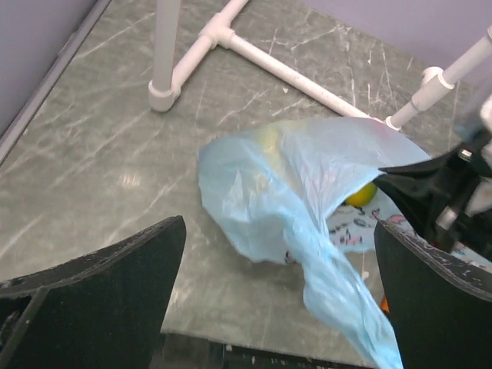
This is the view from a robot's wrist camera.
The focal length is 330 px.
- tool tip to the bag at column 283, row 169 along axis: 16.2 cm.
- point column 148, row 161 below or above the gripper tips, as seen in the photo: Above.
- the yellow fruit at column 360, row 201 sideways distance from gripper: Right: 7.7 cm.
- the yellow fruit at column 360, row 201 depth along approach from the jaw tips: 13.2 cm.
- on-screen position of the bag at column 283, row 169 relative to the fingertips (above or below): Above.
